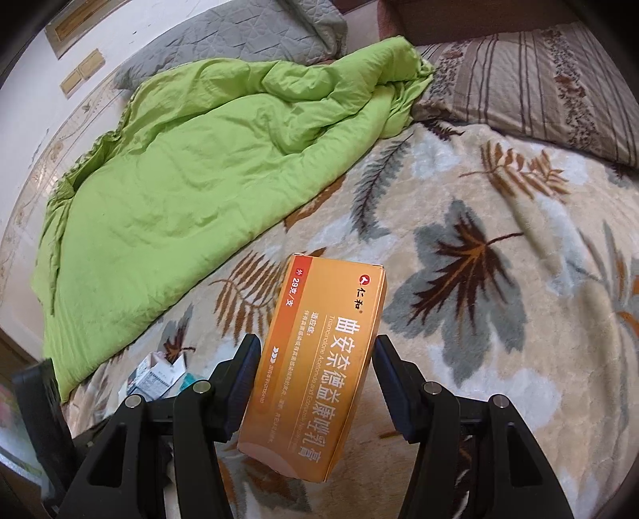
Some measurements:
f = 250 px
How far away from the viewer does pixel x=306, y=239 sit?
=> 29.3 centimetres.
What's the depth to pixel x=449, y=151?
=> 27.6 centimetres.
Pixel x=185, y=204 — depth?
=> 37.9 centimetres.
Check which of pixel x=264, y=107 and pixel x=255, y=347 is farther from the camera.
=> Pixel x=264, y=107.
How far does pixel x=368, y=176 lie from the point of view of this shot?
=> 33.0 centimetres.
